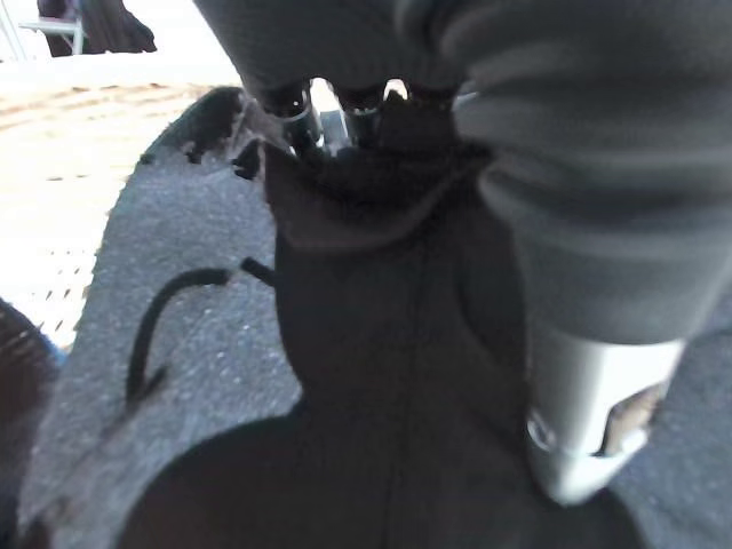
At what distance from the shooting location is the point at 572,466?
84 millimetres

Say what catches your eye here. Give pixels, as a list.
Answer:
- cloth (342, 343)

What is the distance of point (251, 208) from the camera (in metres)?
0.127

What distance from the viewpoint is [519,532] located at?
0.308 feet

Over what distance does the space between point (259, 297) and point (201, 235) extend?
30 mm

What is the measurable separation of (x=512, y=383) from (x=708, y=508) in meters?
0.062

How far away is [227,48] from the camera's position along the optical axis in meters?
0.073

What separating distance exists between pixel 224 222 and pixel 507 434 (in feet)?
0.370

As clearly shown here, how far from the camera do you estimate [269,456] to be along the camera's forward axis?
3.99 inches

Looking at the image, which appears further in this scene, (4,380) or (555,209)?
(4,380)

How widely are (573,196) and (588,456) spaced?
0.062m

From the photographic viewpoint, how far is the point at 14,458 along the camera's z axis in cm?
12.1

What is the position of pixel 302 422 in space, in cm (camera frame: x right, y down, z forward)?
(-2.1, 3.8, 10.6)

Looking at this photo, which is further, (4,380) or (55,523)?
(4,380)

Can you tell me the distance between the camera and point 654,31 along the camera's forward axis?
35 mm

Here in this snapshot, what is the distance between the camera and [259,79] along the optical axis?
80mm

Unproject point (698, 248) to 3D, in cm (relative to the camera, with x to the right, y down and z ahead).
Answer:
(4.3, -0.6, 4.8)

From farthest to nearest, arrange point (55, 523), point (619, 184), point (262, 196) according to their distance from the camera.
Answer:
point (262, 196)
point (55, 523)
point (619, 184)
